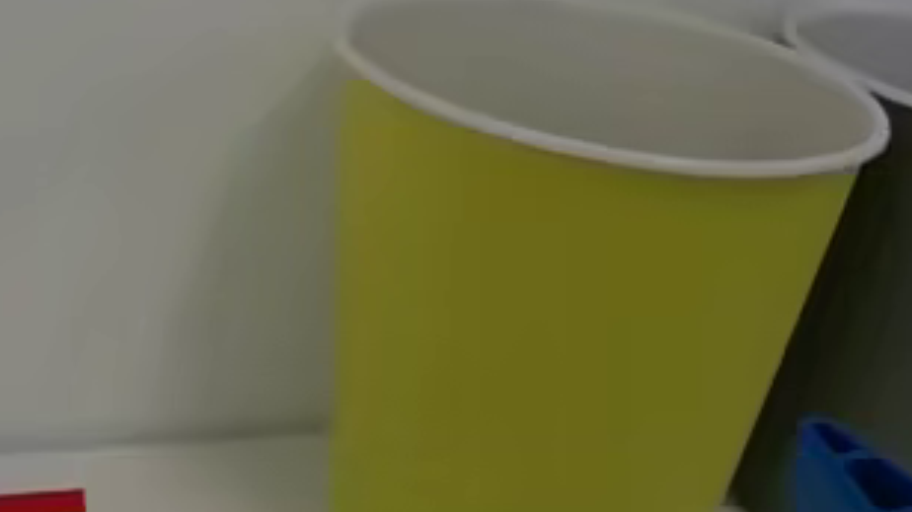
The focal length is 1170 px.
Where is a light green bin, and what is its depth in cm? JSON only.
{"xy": [564, 362], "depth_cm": 38.6}
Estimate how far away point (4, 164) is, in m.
0.49
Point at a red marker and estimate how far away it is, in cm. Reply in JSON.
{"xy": [31, 507], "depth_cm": 50.3}
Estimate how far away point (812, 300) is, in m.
0.51
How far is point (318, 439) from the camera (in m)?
0.57
